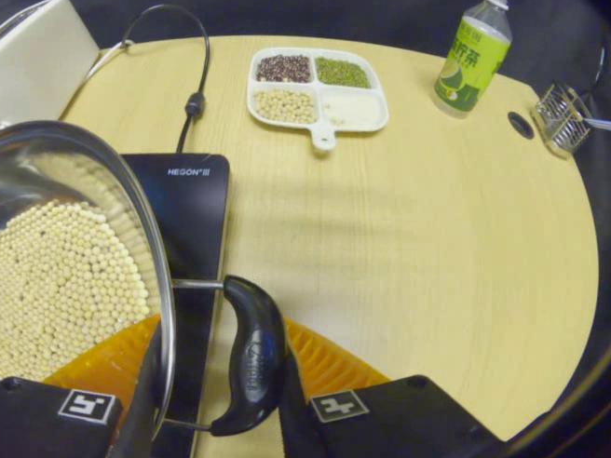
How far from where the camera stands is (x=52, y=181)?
0.15 meters

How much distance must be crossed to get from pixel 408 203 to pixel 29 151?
1.071ft

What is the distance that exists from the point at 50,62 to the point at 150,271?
34.7 cm

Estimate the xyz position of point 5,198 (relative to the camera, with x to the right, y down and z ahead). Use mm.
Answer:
(-232, -23, 144)

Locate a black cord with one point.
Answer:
(194, 107)

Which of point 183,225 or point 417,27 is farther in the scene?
point 417,27

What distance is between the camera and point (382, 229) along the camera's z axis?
272mm

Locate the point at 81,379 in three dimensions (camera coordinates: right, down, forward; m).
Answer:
(-0.067, 0.061, 0.066)

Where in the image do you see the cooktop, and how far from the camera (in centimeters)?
[195,208], 20.1 centimeters

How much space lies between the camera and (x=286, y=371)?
10.1 centimetres

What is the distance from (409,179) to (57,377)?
32.1 centimetres

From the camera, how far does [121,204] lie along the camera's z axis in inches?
5.80

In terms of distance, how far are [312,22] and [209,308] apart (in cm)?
55.2

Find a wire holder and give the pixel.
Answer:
(563,119)

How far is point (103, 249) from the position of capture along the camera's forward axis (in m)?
0.16

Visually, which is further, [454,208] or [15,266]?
[454,208]

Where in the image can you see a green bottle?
(471, 53)

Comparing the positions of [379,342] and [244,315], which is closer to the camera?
[244,315]

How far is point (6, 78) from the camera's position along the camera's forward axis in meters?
0.16

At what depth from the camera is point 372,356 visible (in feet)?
0.74

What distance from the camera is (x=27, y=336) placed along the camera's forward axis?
0.419ft
